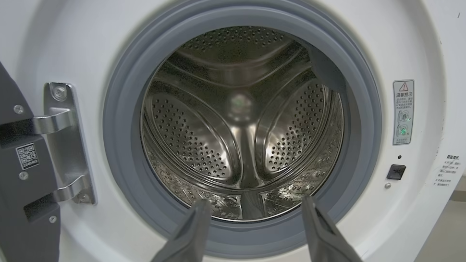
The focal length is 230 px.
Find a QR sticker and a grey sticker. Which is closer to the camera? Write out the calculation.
QR sticker: pixel (27, 156), depth: about 19.9 cm
Grey sticker: pixel (402, 112), depth: about 29.0 cm
Comparison: 19.9 < 29.0
Answer: QR sticker
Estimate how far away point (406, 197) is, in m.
0.338
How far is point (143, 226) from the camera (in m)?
0.312
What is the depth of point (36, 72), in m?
0.217
